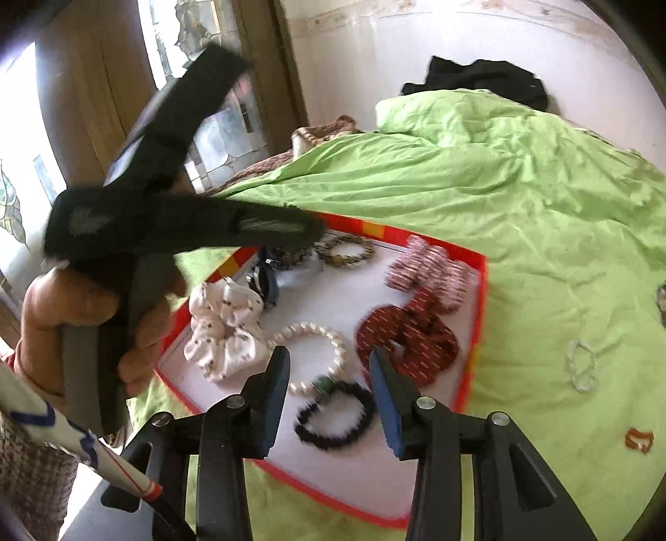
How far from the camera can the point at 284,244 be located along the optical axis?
0.11m

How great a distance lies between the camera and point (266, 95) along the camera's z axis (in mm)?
804

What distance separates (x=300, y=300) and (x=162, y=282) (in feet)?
0.52

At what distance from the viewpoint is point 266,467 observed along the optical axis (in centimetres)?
13.7

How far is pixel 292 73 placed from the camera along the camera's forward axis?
31.41 inches

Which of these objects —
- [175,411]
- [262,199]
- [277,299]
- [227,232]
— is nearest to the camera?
[227,232]

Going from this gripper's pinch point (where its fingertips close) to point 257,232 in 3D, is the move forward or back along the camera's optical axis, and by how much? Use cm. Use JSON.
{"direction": "back", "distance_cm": 3.1}

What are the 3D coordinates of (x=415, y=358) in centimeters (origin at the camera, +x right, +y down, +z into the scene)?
(6.2, 5.1, 17.1)

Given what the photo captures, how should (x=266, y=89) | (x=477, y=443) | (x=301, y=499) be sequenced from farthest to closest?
(x=266, y=89) → (x=301, y=499) → (x=477, y=443)

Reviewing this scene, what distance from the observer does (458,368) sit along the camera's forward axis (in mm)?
184

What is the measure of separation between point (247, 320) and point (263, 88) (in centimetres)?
102.0

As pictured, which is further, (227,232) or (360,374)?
(360,374)

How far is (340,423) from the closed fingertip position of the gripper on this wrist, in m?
0.07

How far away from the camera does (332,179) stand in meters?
0.45

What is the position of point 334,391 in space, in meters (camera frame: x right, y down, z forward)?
(0.004, 0.079, 0.182)

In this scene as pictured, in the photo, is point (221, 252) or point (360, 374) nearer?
point (360, 374)

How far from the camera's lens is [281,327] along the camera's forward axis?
23.4 centimetres

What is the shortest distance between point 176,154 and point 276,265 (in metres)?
0.19

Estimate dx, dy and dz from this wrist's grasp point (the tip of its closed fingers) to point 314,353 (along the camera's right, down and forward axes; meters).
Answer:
(-0.013, 0.020, 0.080)

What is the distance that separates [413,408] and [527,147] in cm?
53.1

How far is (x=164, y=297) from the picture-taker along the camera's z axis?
111 millimetres

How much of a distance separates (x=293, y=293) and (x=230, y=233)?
6.86 inches

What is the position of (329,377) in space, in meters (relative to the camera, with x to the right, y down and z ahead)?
(0.001, 0.070, 0.188)

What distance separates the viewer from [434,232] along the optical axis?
1.034 feet

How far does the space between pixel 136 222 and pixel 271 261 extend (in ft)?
0.60

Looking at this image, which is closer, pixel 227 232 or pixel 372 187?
pixel 227 232

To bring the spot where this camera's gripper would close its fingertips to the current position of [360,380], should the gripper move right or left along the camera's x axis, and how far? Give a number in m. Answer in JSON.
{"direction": "right", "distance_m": 0.023}
